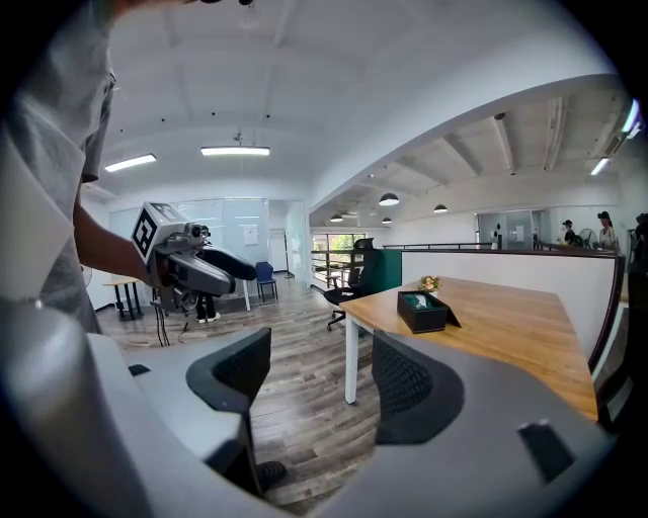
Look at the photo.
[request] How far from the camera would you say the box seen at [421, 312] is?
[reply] around 45 centimetres
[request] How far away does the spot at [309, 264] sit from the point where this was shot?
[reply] around 409 centimetres
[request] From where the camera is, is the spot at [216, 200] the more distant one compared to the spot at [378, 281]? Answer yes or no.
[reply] yes
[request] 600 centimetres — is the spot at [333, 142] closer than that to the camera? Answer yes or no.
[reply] yes
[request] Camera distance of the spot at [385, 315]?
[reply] around 63 centimetres
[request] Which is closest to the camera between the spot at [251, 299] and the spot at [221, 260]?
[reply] the spot at [221, 260]
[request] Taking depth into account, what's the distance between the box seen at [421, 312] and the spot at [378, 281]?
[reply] around 155 centimetres
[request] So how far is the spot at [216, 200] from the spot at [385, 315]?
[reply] around 408 centimetres
